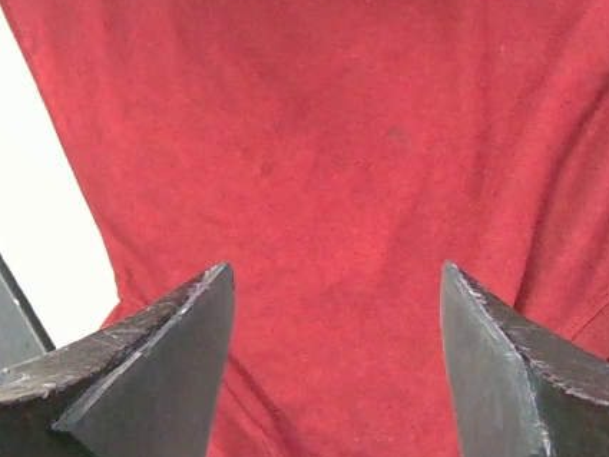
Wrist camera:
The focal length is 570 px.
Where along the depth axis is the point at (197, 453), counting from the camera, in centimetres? The point at (197, 453) sits about 11.9 centimetres away.
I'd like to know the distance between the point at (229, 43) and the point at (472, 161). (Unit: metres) Around 0.161 metres, point to point.
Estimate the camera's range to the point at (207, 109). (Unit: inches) 13.4 inches, roughly.
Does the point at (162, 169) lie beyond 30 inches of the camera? no
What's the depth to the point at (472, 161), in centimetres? Depth: 29.9 centimetres.
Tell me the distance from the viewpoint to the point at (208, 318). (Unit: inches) Maybe 5.0 inches.
